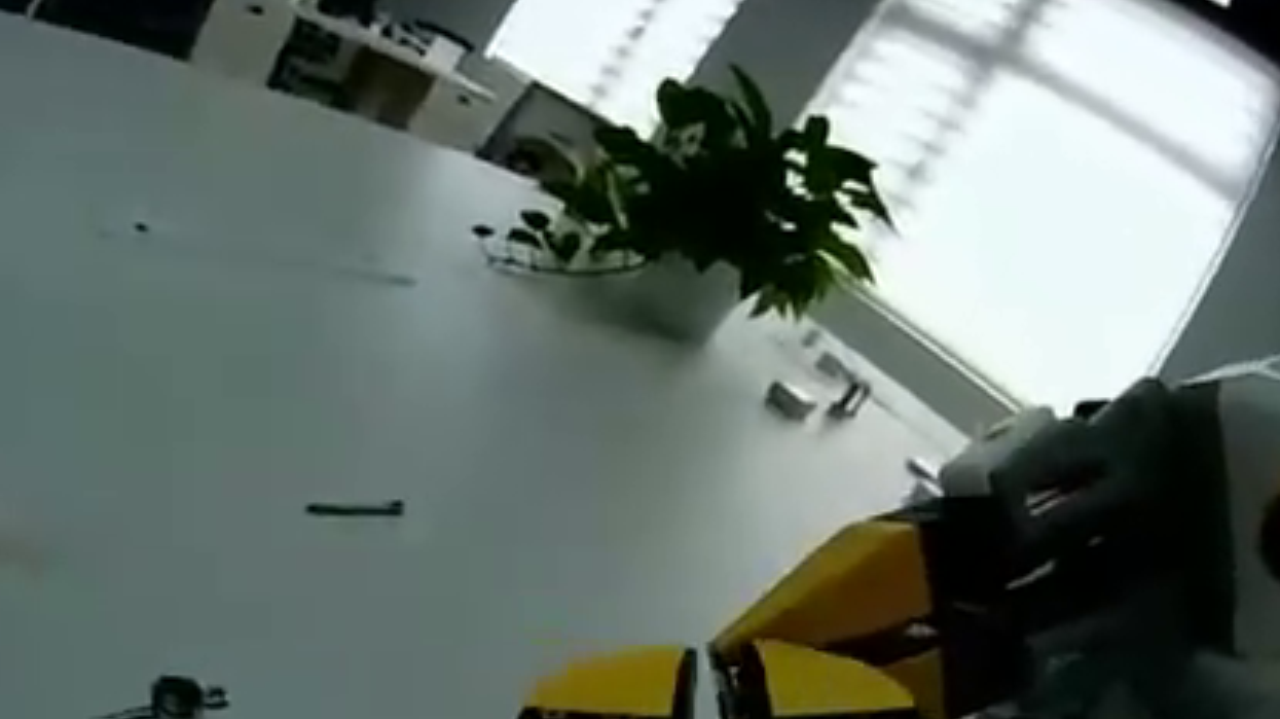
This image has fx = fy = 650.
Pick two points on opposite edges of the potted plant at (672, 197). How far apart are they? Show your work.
Physical size ≈ 38.5 cm
Opposite edges: (597, 130), (802, 313)
Size in pixels = √((802 - 597)² + (313 - 130)²) = 275 px
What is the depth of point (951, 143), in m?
2.38
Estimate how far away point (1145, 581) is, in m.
0.13
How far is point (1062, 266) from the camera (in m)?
2.17
